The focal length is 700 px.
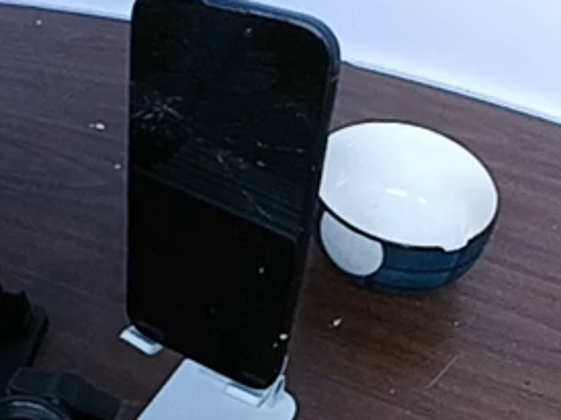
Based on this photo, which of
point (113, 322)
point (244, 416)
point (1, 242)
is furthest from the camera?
point (1, 242)

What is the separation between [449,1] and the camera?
58.3 cm

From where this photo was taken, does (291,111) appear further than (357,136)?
No

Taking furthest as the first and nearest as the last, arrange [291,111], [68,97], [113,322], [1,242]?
1. [68,97]
2. [1,242]
3. [113,322]
4. [291,111]

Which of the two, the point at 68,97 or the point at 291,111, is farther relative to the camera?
the point at 68,97

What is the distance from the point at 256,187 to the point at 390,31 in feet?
1.438

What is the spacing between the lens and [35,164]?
48.9cm

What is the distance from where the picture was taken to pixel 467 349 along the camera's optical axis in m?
0.387

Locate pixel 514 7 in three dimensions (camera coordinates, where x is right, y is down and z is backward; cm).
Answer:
(20.5, -17.4, -56.4)

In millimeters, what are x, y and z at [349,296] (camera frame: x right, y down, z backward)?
(41, 50, -412)

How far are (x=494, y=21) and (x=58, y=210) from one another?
39.7 cm

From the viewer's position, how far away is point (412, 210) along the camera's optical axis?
1.446 ft

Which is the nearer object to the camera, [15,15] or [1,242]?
[1,242]

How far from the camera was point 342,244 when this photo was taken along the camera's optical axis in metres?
0.375

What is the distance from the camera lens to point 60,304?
39.1cm

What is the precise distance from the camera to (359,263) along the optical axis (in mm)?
377

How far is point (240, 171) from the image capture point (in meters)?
0.227

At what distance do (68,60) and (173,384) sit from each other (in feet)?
1.227

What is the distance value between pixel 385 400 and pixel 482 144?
26.1 cm

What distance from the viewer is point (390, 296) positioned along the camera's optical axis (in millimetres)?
414

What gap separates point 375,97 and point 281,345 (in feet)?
1.205

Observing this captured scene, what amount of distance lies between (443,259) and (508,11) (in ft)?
1.007

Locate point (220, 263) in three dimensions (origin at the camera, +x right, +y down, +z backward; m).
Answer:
(-0.022, 0.019, -0.248)
